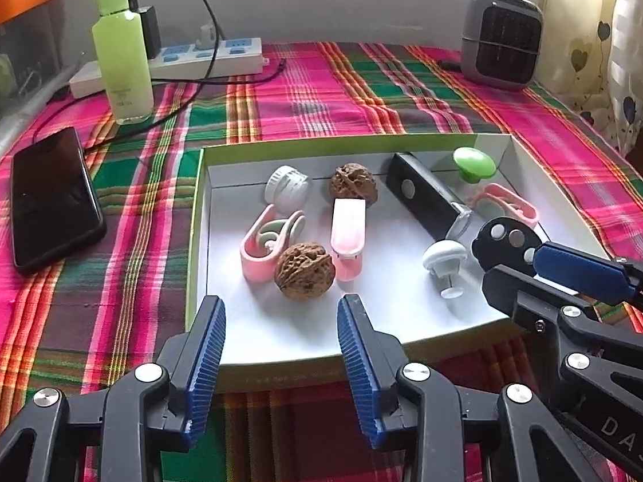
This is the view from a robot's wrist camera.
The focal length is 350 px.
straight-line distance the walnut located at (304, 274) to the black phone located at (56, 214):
18.4 centimeters
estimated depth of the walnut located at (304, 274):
16.6 centimeters
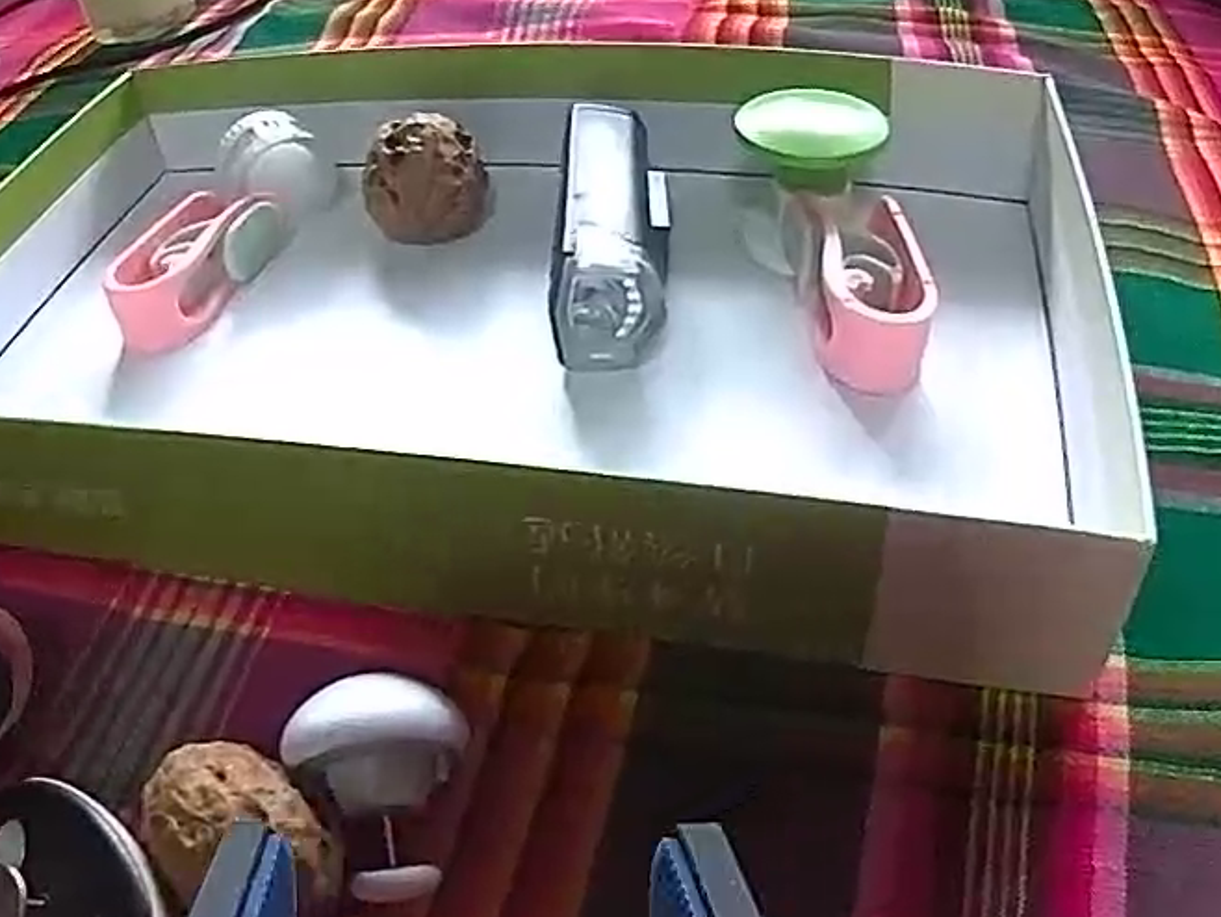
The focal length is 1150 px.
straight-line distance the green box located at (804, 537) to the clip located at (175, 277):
15.5 centimeters
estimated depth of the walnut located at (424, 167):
24.4 centimeters
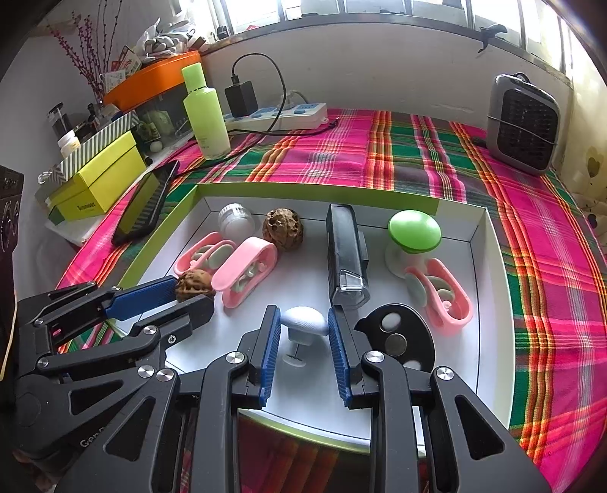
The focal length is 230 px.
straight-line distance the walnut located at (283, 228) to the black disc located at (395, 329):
9.2 centimeters
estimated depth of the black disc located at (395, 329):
10.2 centimeters
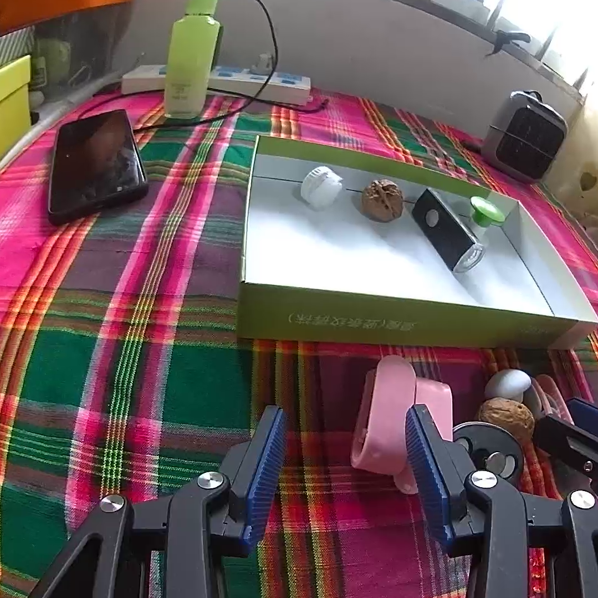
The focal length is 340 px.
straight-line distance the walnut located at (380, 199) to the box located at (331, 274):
7.3 centimeters
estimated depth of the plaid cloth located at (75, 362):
11.7 centimeters
